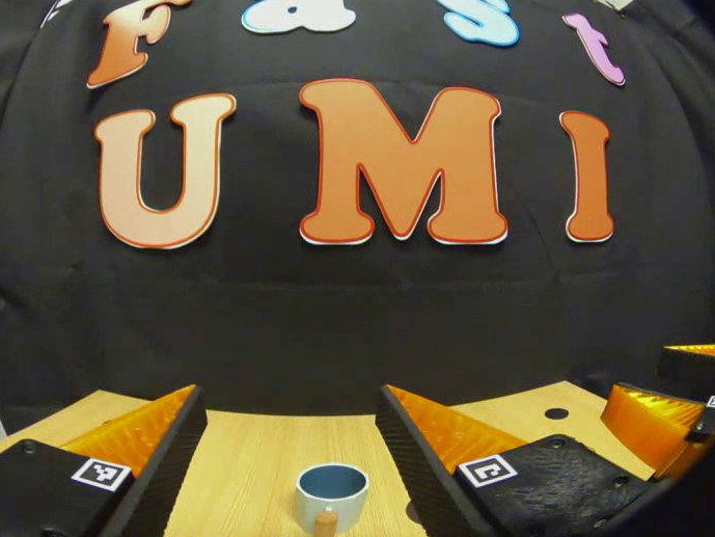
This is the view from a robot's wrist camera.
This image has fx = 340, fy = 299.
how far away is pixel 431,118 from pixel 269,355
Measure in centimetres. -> 55 centimetres
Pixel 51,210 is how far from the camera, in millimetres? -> 453 millimetres
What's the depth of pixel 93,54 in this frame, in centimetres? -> 42 centimetres
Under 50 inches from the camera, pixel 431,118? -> yes
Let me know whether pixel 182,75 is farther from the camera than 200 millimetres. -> yes
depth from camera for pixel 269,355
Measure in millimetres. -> 549 millimetres
